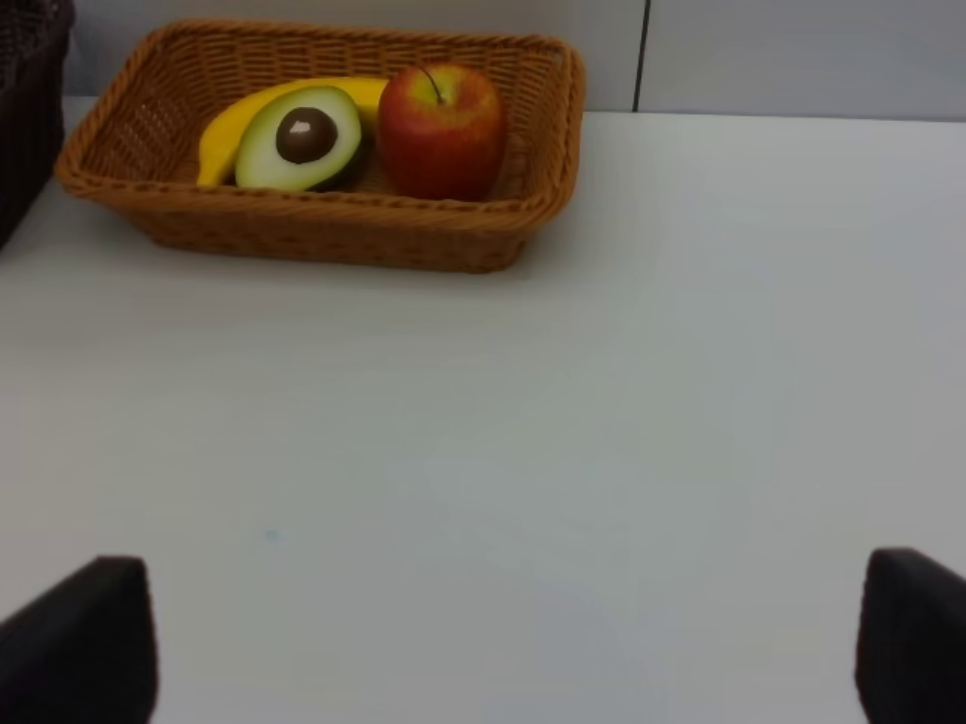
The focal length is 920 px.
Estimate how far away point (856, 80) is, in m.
0.679
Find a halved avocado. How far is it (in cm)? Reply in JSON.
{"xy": [299, 142], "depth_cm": 57.0}
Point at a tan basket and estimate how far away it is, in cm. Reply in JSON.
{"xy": [129, 159], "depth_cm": 58.9}
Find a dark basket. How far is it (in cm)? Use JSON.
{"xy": [35, 26], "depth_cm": 61.0}
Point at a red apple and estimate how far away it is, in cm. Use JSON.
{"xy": [441, 112], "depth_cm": 54.3}
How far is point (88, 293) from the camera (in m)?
0.552
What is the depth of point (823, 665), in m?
0.408
